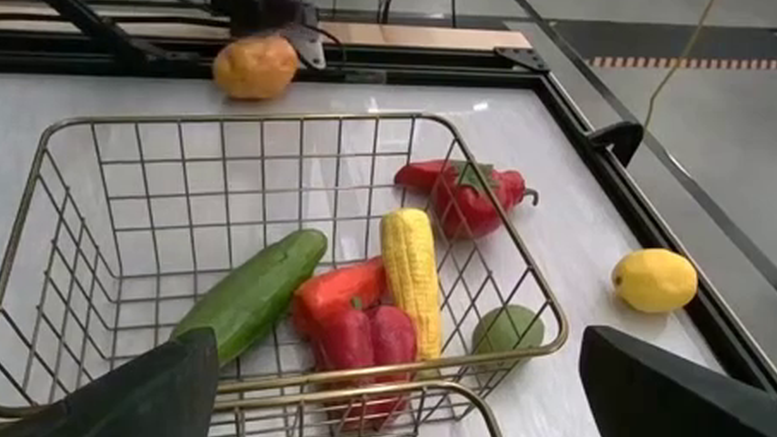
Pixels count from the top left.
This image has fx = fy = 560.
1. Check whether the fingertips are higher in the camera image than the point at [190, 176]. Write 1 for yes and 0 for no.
0
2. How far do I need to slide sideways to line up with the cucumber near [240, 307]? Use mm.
82 millimeters left
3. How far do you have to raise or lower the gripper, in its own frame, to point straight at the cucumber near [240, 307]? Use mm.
103 millimeters down
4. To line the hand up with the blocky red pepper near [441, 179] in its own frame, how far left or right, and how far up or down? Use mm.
64 millimeters right, then 44 millimeters down
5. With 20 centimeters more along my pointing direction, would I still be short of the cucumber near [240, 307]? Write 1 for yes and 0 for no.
1
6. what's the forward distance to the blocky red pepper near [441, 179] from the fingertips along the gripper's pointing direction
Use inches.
~14.0 inches
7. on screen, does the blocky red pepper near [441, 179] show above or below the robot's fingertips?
above
